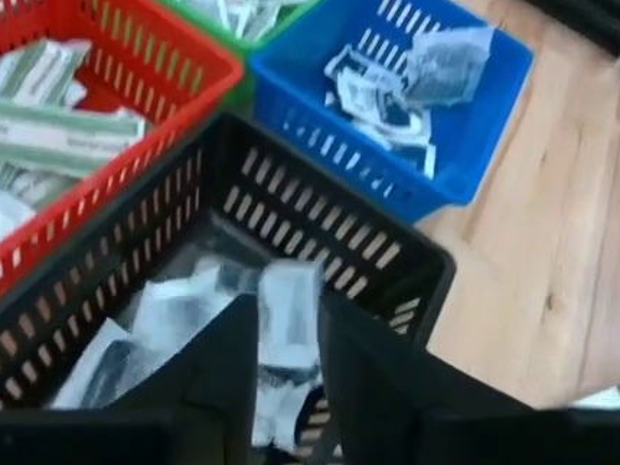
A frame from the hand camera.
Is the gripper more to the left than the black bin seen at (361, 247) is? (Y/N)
Y

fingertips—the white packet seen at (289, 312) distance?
~8.8 centimetres

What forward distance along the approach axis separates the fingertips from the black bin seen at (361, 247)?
~8.3 centimetres

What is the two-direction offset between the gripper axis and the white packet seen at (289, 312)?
right by 0.7 centimetres; down by 4.1 centimetres

